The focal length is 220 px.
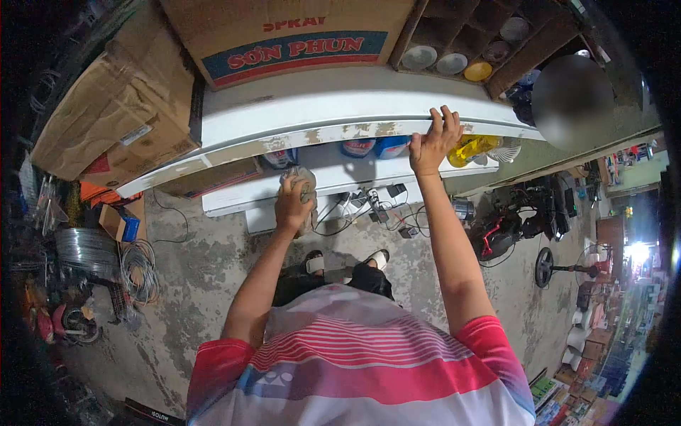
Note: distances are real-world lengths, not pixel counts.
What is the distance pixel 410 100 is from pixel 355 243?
1.04 meters

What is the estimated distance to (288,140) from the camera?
27.7 centimetres

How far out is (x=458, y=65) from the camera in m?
0.28

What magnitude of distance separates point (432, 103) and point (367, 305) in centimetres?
35.4

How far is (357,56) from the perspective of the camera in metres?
0.26

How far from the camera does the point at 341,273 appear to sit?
4.145 ft

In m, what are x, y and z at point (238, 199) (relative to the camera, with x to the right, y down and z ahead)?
(-0.314, -0.063, 0.613)

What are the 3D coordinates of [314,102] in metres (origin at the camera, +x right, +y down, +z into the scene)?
(-0.037, -0.164, 0.271)

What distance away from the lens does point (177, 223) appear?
1108 millimetres

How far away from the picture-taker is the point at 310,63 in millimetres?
250

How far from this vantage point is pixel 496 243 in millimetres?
1019

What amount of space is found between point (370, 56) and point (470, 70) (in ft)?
0.70

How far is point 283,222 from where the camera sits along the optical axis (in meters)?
0.45

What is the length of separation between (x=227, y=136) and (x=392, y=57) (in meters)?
0.28

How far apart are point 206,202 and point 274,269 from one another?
0.39 m

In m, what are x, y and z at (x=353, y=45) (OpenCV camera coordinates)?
(0.017, -0.248, 0.236)

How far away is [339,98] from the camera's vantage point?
27.9cm

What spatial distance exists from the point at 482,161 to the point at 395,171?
427mm
